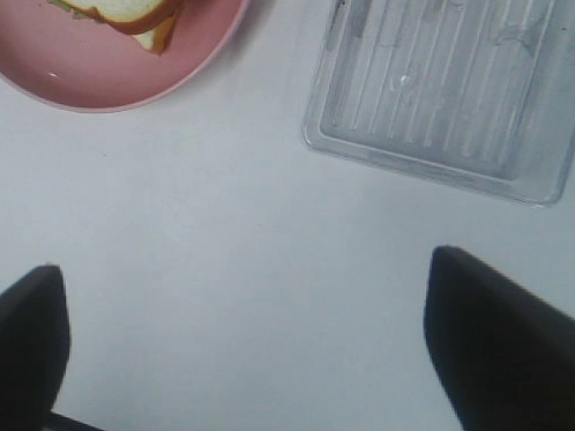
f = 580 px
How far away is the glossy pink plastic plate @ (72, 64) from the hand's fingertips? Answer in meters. 0.293 metres
